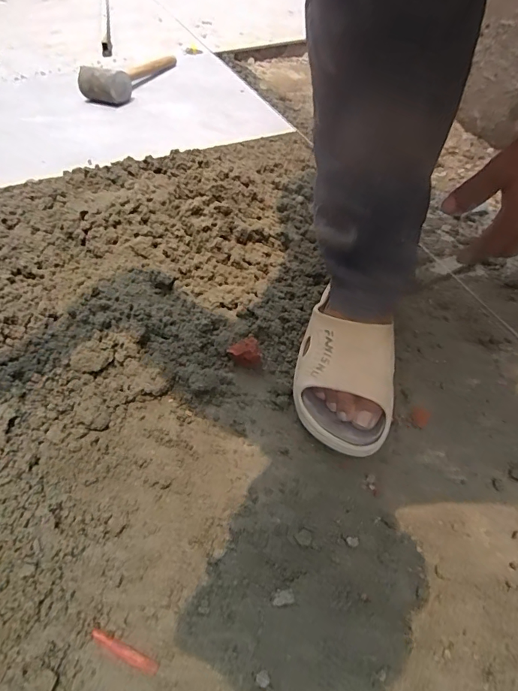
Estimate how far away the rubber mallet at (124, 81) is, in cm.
107.3
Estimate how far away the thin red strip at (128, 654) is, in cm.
35.2
